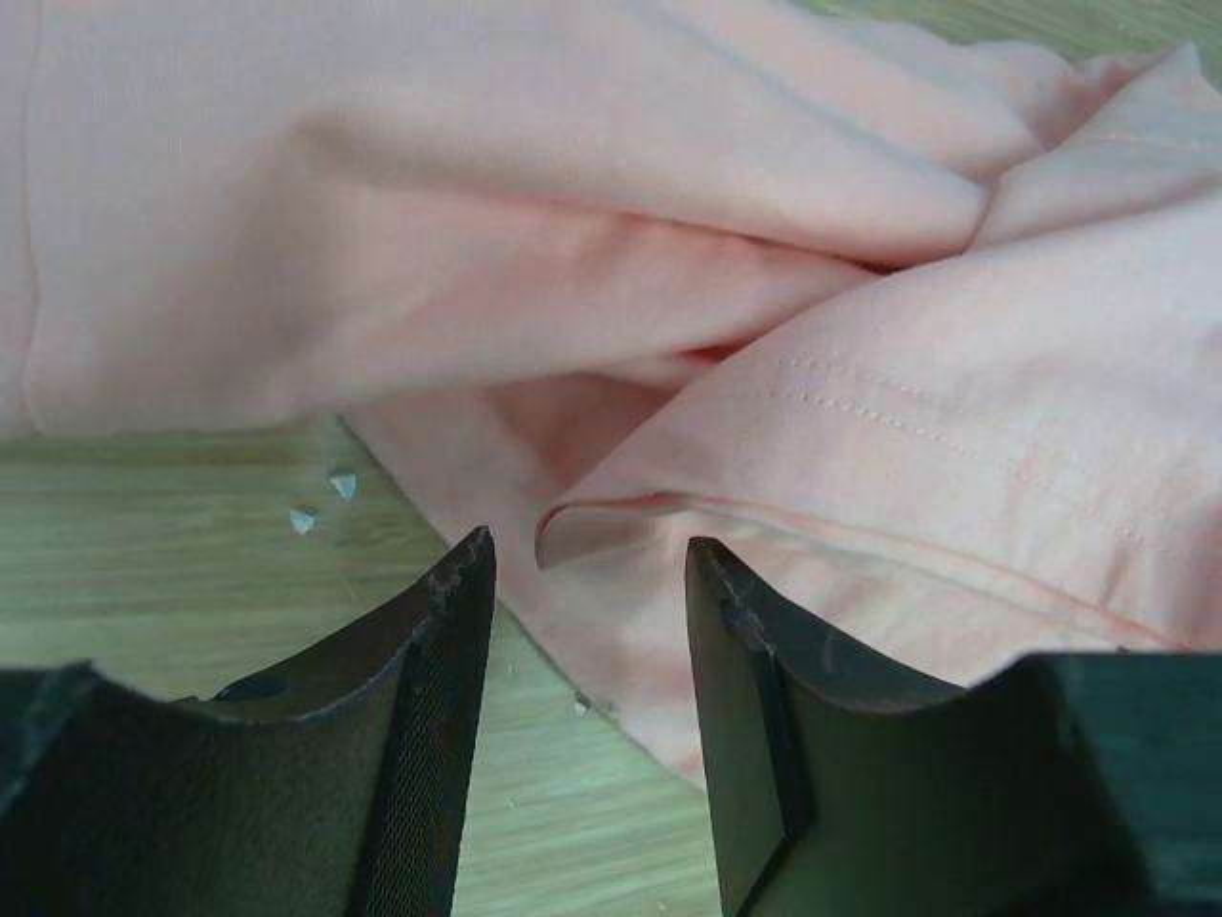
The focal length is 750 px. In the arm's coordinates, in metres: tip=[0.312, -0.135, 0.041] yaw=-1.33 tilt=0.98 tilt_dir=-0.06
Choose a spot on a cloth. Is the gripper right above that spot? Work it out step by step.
Cloth: pixel (837, 297)
Spot straight below the gripper: (582, 551)
Gap right in the picture ~ 0.034 m
Gap up in the picture ~ 0.048 m
Picture right, in the arm's axes = (cos(yaw), sin(yaw)) = (cos(-1.33), sin(-1.33)) = (0.238, -0.971)
Picture up, in the arm's axes = (-sin(yaw), cos(yaw)) = (0.971, 0.238)
Move = gap right * picture right + gap up * picture up = 0.034 * (0.238, -0.971) + 0.048 * (0.971, 0.238) = (0.055, -0.022) m
Target = tip + move = (0.312, -0.135) + (0.055, -0.022) = (0.367, -0.157) m
Distance to move = sqrt(0.055**2 + (-0.022)**2) = 0.059 m
Lined up (within 0.02 m)? 0.059 >= 0.02, so no
